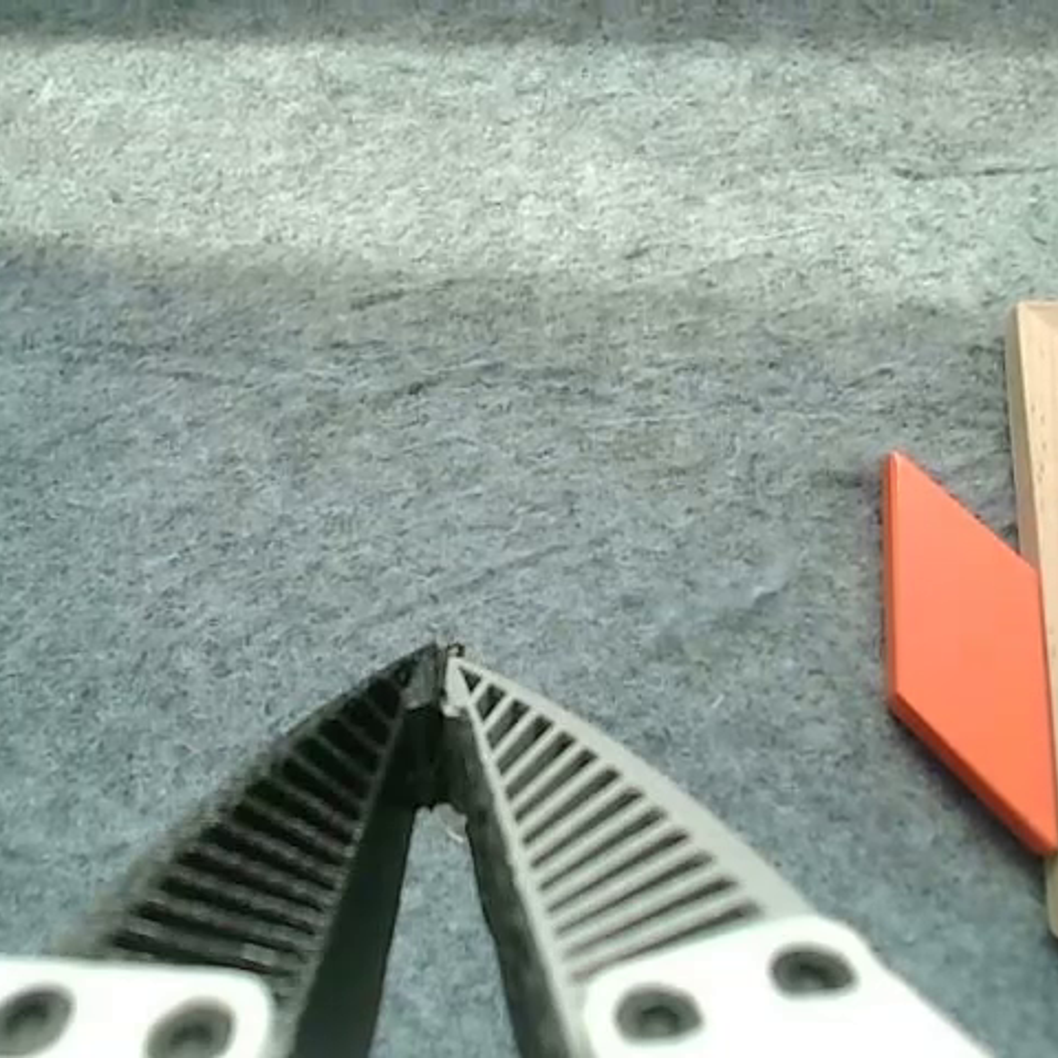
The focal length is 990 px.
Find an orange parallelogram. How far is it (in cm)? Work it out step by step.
Pixel: (970, 651)
Edges: (884, 660), (1044, 647)
Apparent span = √((1044 - 884)² + (660 - 647)²) = 161 px
Real span ≈ 2.7 cm
Depth = focal length × real span / apparent span = 990 × 2.7 / 161 = 16.6 cm
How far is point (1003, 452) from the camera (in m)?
0.197
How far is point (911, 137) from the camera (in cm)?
22.9
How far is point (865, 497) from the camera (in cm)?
19.6
